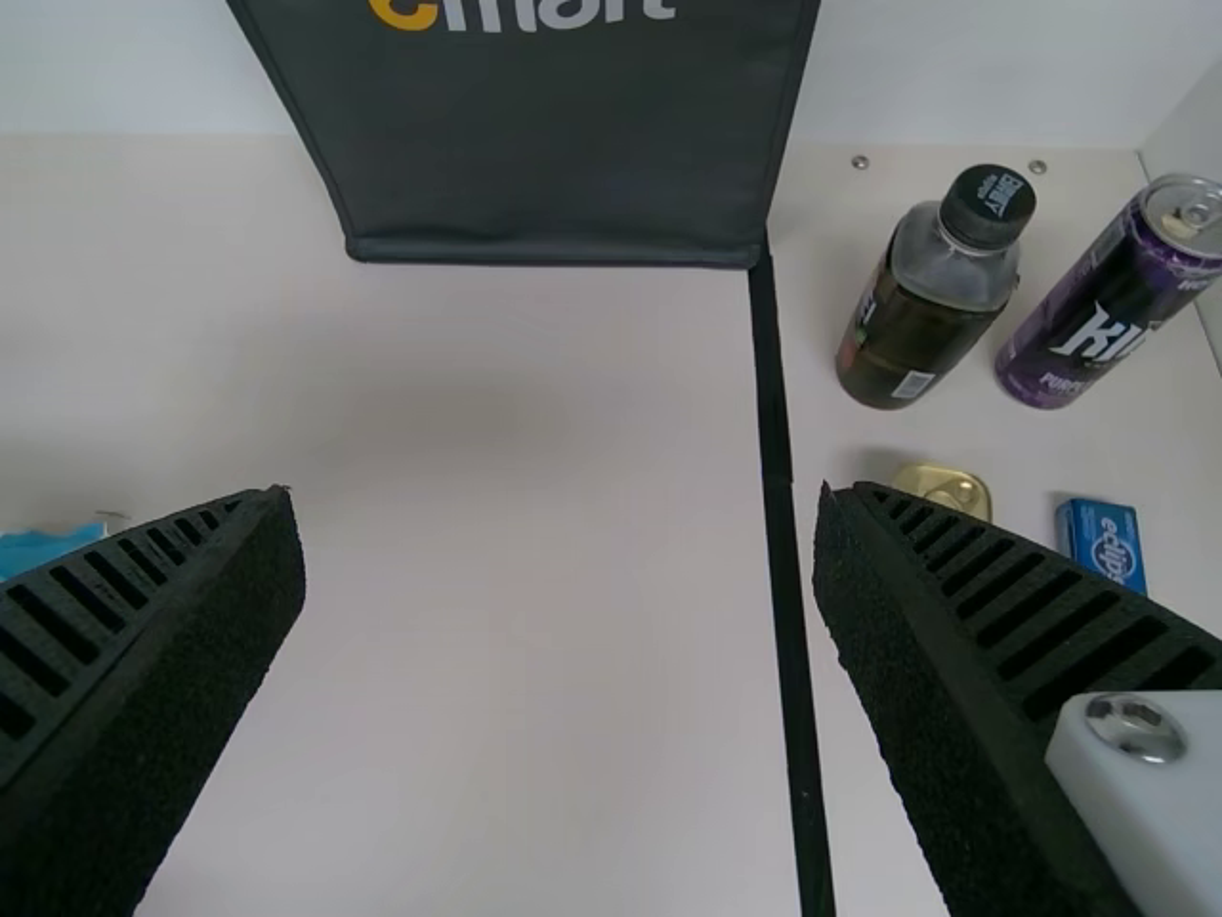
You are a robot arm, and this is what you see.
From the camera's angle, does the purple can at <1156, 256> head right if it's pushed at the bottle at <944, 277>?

no

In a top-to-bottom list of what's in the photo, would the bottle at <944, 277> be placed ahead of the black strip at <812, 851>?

yes

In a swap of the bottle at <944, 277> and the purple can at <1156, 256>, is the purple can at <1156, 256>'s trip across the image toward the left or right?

left

